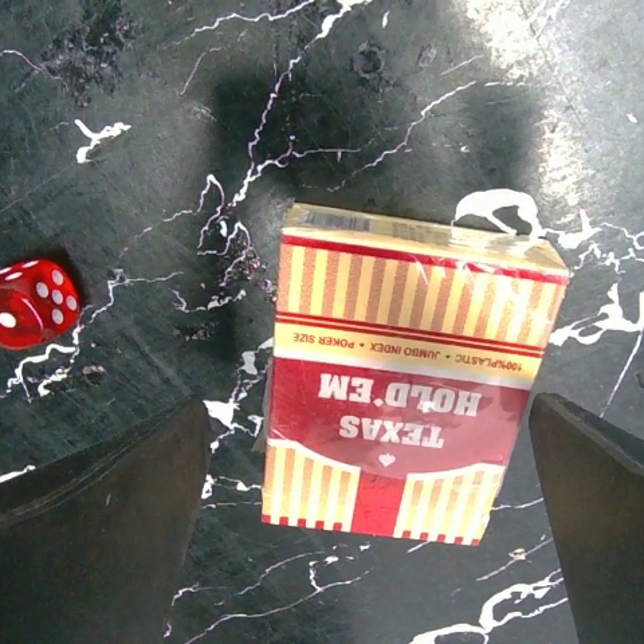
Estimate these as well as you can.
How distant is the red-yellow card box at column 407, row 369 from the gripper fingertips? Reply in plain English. The gap from the gripper tips to the red-yellow card box at column 407, row 369 is around 14 millimetres.
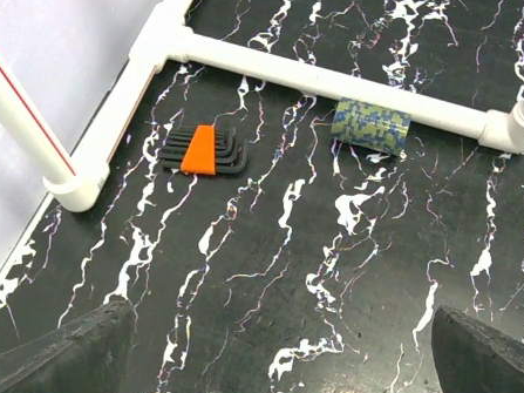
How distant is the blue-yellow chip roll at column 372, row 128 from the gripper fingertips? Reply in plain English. The gap from the gripper tips to the blue-yellow chip roll at column 372, row 128 is around 339 millimetres.
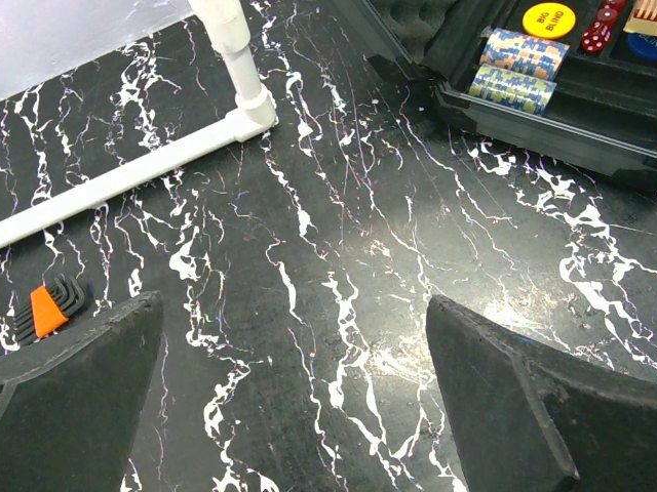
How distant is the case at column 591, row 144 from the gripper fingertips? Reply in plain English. The gap from the gripper tips to the case at column 591, row 144 is around 330 millimetres.
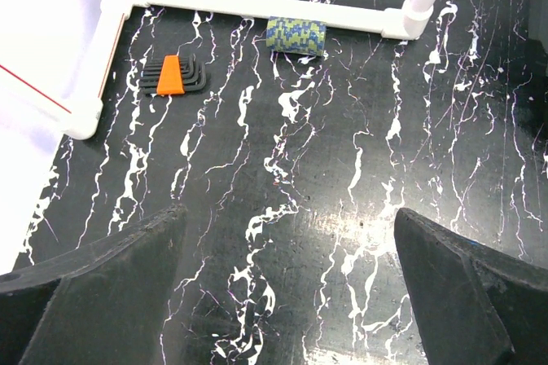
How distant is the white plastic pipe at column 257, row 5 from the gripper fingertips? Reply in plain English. The gap from the gripper tips to the white plastic pipe at column 257, row 5 is around 359 millimetres.
